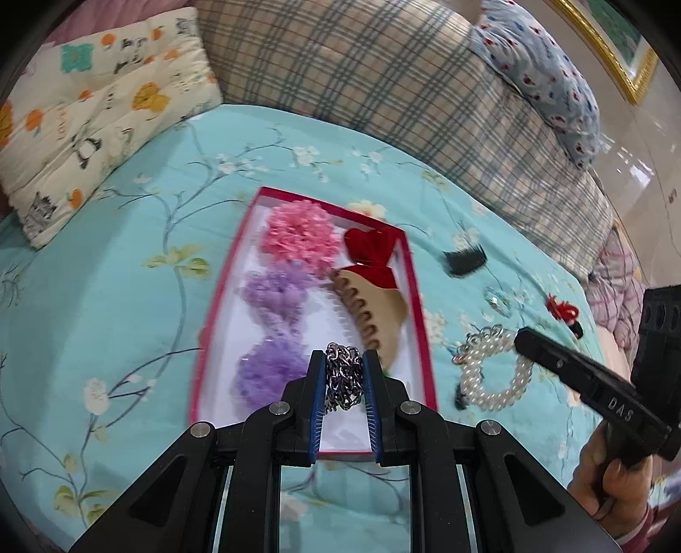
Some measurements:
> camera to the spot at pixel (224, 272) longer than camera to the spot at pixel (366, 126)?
Nope.
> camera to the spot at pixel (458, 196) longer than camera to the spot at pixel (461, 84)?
Yep.
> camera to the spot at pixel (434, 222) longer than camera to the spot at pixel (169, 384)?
Yep.
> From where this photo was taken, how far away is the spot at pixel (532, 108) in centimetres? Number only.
40.8
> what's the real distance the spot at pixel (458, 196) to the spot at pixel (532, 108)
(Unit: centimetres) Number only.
34.3
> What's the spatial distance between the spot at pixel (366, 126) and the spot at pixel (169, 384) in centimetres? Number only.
55.8
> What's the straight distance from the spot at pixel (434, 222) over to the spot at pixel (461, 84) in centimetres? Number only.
31.8
